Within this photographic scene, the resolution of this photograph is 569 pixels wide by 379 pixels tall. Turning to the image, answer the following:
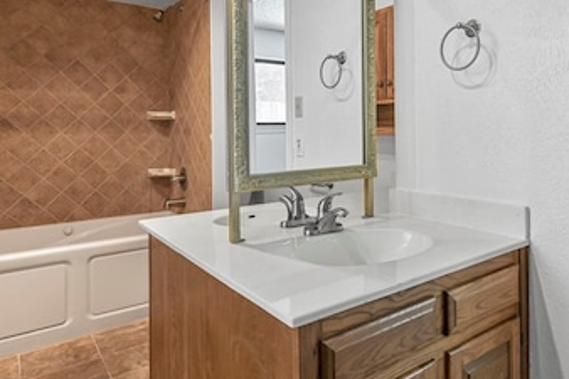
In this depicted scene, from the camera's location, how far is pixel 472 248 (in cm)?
128

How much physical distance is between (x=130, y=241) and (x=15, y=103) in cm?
147

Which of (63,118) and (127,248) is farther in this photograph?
(63,118)

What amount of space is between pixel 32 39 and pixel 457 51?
10.3 feet

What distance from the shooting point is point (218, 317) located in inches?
47.6

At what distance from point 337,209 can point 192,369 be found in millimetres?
672

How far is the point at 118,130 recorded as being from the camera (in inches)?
145

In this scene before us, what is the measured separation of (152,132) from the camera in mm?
3821

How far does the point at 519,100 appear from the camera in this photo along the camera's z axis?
4.37 feet

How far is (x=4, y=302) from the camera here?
8.40 ft

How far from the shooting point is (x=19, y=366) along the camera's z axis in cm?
251

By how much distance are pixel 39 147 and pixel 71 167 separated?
26 cm

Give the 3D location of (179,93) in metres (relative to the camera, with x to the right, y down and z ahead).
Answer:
(-0.84, -0.80, 3.60)

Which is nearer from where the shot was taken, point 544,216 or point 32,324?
point 544,216

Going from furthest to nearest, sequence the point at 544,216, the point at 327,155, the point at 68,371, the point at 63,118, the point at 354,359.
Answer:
the point at 63,118
the point at 68,371
the point at 327,155
the point at 544,216
the point at 354,359

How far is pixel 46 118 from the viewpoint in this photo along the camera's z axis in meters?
3.43

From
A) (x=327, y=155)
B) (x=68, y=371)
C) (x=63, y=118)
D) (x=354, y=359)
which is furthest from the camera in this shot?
(x=63, y=118)

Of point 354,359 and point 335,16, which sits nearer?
point 354,359

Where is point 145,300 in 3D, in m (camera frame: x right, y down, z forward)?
(-0.86, 0.67, 2.98)

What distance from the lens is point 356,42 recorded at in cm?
172

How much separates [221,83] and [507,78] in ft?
6.65

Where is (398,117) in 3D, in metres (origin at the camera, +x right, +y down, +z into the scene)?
(0.48, -0.31, 1.78)

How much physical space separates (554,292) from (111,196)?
327cm
